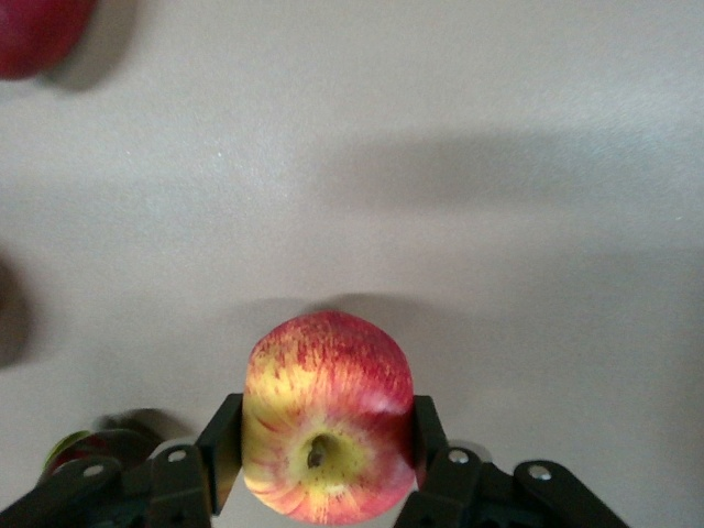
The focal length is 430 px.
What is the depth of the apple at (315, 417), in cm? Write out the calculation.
Physical size ≈ 5.7 cm
Edges: (242, 419), (411, 416)
Size in the image = √((411 − 242)² + (419 − 416)²) = 169 px
Depth = focal length × physical size / size in the image = 430 × 5.7 / 169 = 14.5 cm
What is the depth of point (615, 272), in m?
0.198
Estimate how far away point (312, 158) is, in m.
0.191
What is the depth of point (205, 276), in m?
0.206
